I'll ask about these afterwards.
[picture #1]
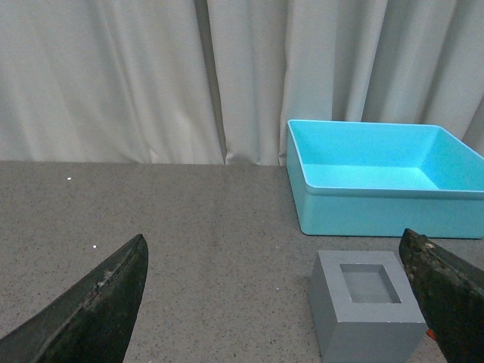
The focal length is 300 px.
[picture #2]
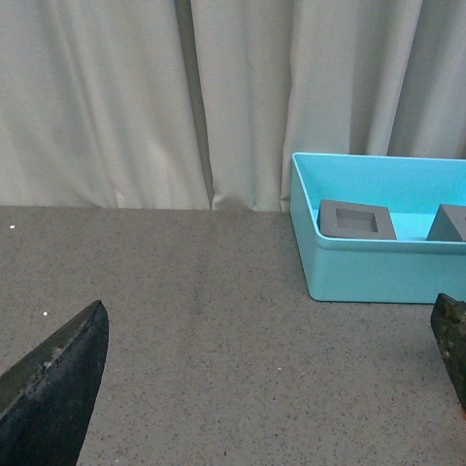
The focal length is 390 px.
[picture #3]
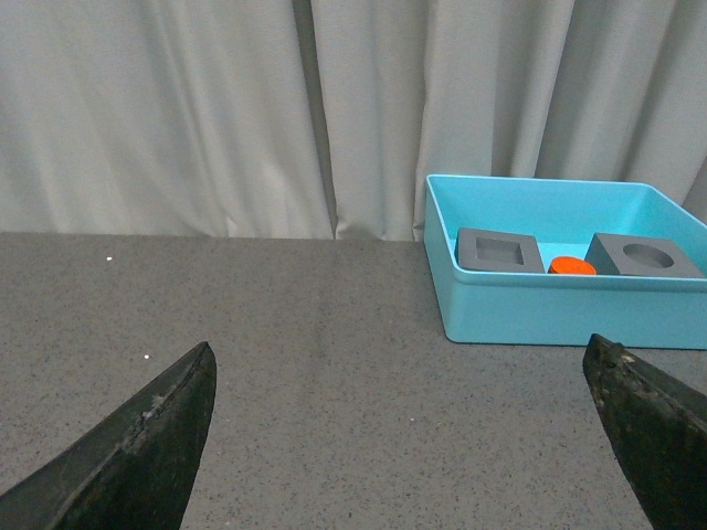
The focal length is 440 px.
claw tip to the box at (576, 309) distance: 16.1 in.
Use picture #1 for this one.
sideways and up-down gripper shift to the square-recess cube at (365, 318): Right: 4.1 in and down: 7.0 in.
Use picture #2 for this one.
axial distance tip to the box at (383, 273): 11.4 in.
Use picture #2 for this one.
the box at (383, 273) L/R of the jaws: Right.
